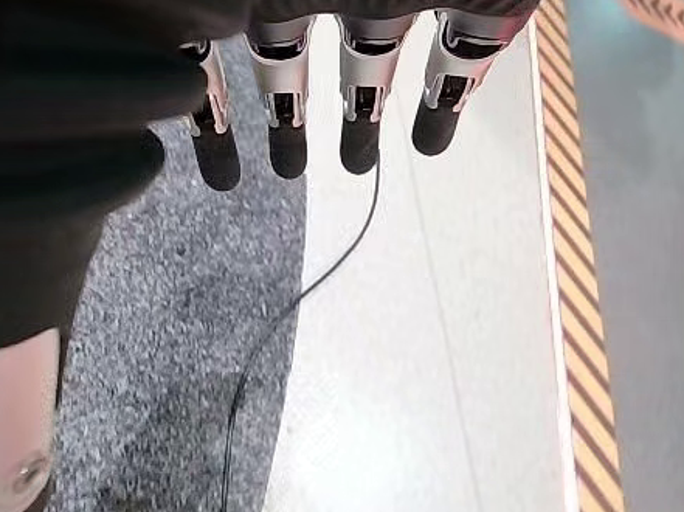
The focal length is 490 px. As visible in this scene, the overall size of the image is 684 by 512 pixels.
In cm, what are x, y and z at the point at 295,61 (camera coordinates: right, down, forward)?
(-1.3, -5.3, 13.7)

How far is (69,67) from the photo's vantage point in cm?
4.8

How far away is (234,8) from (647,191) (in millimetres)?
1082

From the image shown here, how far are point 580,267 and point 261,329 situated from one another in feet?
1.828

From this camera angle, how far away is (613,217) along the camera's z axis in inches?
35.84

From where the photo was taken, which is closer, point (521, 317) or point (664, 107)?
point (521, 317)

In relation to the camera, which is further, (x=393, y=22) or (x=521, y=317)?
(x=521, y=317)

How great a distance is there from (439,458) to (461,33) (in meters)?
0.598

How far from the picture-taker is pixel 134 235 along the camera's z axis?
55.9cm

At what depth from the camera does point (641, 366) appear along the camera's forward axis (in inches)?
31.44

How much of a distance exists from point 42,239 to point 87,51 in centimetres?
2.1

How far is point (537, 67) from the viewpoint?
1013 millimetres

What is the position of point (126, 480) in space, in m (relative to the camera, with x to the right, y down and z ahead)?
(-0.213, 0.222, 0.470)

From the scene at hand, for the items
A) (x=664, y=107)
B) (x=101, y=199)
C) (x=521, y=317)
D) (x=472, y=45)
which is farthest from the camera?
(x=664, y=107)

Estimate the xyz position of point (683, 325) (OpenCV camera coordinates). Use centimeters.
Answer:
(57.6, 11.9, 86.4)

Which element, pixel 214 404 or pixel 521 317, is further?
pixel 521 317

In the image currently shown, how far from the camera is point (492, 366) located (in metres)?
0.705

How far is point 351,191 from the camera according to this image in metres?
0.724

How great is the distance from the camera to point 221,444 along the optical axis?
1.701 feet

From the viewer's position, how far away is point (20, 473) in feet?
0.239

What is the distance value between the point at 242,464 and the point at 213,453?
1.36 inches

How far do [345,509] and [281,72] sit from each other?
0.533 metres

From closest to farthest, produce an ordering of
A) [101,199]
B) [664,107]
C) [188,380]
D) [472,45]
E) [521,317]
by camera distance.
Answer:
[101,199] < [472,45] < [188,380] < [521,317] < [664,107]
